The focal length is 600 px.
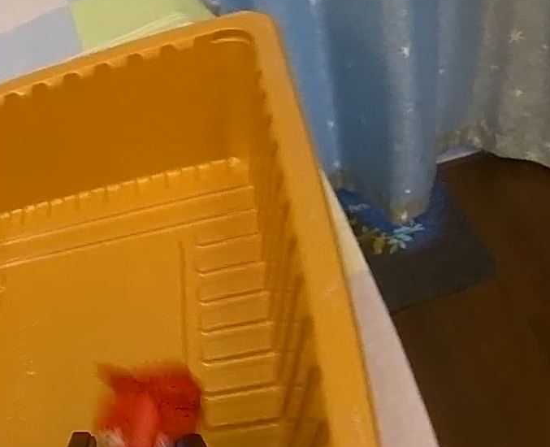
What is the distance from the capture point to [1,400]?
234 millimetres

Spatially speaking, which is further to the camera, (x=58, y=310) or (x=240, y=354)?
(x=58, y=310)

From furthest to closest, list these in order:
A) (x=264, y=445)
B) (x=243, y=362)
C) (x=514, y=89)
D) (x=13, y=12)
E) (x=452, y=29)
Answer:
(x=514, y=89) → (x=452, y=29) → (x=13, y=12) → (x=243, y=362) → (x=264, y=445)

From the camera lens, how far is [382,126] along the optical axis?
1036 millimetres

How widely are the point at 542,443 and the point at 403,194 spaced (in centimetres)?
50.9

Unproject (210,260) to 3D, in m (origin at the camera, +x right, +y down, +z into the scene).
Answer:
(-0.028, 0.016, 0.267)

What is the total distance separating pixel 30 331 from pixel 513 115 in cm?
116.1

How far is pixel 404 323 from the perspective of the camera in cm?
108.1

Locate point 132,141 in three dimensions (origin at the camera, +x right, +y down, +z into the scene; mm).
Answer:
(-69, -42, 297)

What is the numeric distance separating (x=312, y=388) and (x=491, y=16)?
108.6cm

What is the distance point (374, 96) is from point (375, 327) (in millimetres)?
823

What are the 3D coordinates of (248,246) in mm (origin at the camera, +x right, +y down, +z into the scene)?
(-12, 10, 268)

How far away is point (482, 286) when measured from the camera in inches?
43.66

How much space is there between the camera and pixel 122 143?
0.975 ft

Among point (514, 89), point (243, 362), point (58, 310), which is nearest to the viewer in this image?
point (243, 362)

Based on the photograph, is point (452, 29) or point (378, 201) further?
point (378, 201)

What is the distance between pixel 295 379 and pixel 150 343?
0.08 metres

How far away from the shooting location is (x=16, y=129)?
11.23 inches

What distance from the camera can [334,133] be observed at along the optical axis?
3.711ft

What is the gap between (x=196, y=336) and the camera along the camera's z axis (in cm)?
24.3

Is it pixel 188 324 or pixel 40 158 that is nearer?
pixel 188 324

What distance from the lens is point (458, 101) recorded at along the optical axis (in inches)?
47.35

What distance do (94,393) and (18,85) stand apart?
155 mm
